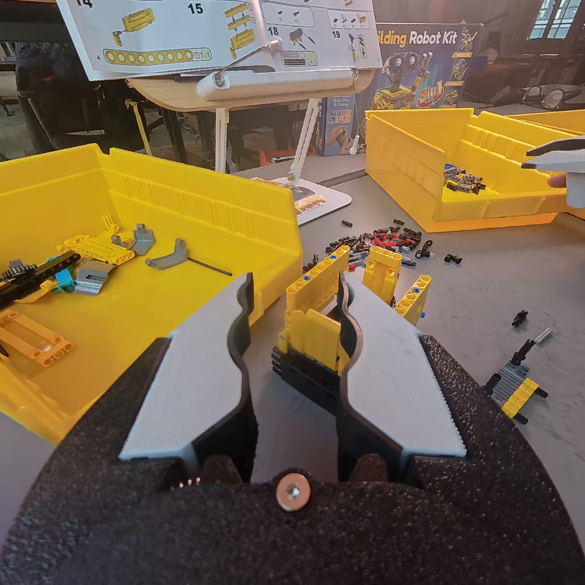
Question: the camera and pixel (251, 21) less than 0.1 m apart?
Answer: No

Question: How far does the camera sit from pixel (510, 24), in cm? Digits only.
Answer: 80.9

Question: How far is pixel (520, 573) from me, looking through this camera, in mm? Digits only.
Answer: 40

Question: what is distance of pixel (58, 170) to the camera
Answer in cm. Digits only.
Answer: 33.7

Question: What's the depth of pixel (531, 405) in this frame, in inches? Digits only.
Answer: 7.8

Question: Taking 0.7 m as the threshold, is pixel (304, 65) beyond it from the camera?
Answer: No

